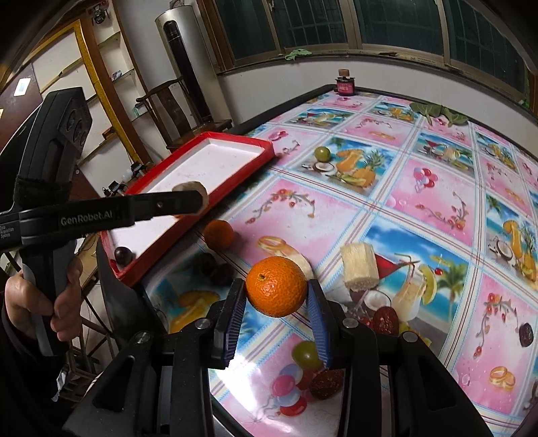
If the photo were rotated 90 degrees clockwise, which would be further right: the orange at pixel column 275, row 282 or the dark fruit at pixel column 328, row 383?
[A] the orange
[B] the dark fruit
A
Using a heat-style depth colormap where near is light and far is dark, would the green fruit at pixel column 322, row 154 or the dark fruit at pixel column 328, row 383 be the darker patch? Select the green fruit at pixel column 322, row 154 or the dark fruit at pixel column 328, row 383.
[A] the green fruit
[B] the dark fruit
A
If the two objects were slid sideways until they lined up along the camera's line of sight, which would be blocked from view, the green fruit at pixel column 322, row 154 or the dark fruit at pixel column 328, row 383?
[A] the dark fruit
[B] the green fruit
B
